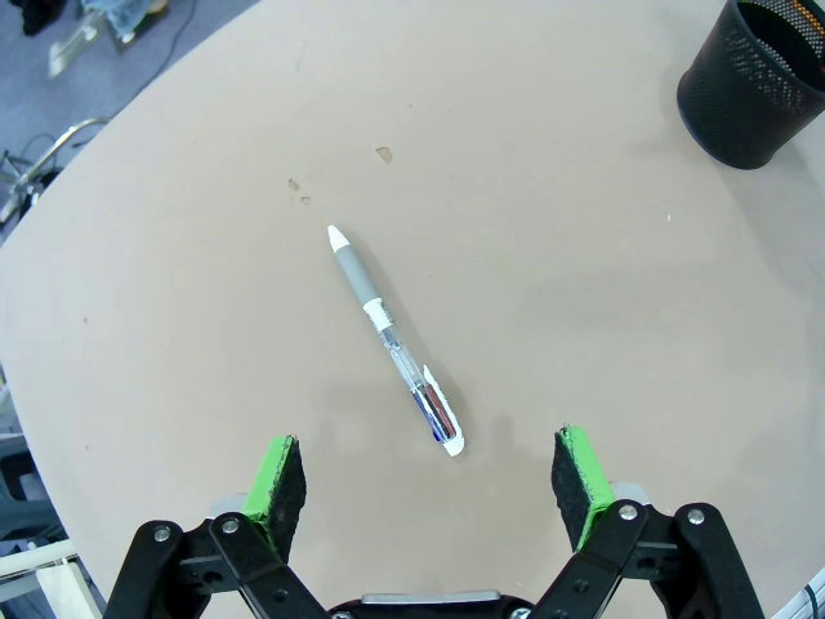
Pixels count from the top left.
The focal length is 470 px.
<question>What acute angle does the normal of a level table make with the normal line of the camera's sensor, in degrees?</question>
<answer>11 degrees.</answer>
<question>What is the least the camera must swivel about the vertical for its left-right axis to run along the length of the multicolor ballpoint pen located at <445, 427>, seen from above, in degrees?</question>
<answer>60 degrees.</answer>
